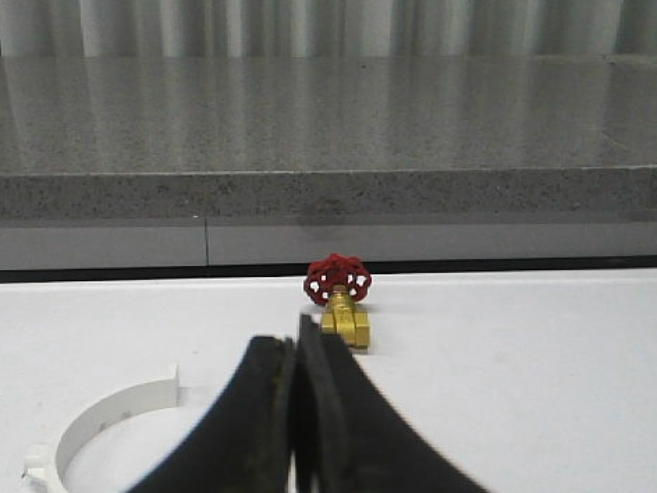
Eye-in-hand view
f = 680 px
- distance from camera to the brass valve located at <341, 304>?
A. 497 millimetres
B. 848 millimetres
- A
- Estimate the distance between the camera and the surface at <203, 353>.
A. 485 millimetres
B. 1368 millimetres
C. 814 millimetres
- A
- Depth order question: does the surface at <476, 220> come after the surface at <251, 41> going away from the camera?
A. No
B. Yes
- A
